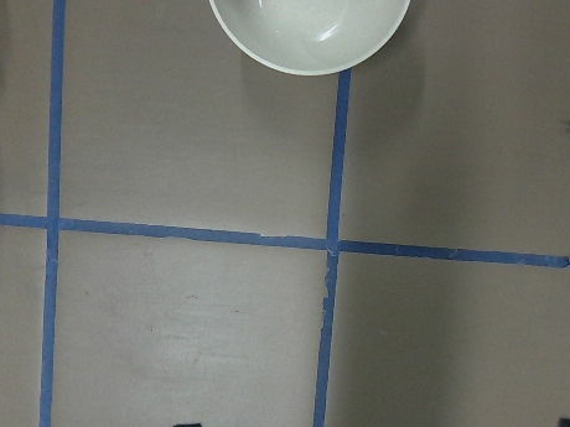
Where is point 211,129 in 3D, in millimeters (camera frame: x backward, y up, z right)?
(-496, 71, -62)

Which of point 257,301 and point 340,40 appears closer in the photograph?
point 340,40

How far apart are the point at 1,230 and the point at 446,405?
41.7cm

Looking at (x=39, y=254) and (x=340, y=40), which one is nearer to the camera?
(x=340, y=40)

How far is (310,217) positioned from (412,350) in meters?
0.148

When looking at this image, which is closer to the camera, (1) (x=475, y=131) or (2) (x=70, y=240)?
(1) (x=475, y=131)

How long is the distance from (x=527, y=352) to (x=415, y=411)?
0.112 m

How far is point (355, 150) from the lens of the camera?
1.604 ft

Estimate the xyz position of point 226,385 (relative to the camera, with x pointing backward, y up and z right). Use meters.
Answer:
(-0.511, -0.153, -0.052)

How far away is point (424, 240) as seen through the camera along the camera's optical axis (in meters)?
0.490

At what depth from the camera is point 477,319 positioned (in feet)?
1.610

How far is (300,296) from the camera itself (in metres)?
0.501

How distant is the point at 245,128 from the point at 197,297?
0.153m

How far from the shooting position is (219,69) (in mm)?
492

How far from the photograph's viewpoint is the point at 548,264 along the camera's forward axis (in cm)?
48.2

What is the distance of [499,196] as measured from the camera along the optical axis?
48.2 cm

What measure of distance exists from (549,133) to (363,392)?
27.8 centimetres

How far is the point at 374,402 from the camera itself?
1.650 feet

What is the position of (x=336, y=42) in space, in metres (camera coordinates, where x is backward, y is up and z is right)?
(-0.469, 0.139, 0.042)

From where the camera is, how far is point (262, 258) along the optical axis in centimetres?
50.1

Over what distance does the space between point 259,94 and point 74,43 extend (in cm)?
15.9
